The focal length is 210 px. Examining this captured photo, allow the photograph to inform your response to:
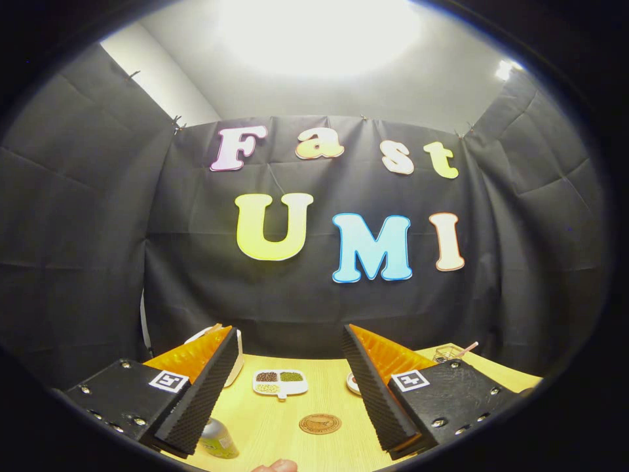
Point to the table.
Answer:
[273,429]

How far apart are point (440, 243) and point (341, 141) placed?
28.77 inches

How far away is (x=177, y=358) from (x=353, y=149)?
1093mm

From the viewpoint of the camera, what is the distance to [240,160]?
94.0 cm

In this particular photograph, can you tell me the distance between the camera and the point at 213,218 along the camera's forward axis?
83.4cm

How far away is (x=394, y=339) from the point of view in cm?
72.4

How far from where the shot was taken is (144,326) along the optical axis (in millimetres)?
694

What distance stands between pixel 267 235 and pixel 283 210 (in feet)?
0.44

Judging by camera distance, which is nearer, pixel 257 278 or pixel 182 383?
pixel 182 383

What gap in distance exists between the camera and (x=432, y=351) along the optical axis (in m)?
0.65

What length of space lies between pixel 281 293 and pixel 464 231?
2.951 ft

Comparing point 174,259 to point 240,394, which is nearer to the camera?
point 240,394

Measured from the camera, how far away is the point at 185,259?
778 millimetres

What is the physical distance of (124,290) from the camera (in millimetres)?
619

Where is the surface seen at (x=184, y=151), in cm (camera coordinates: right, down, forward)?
(-70.3, -55.2, 94.8)

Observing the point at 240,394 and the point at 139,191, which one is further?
the point at 139,191

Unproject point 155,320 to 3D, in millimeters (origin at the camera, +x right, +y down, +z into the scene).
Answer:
(-716, 443, 708)

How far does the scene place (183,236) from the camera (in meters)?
0.81
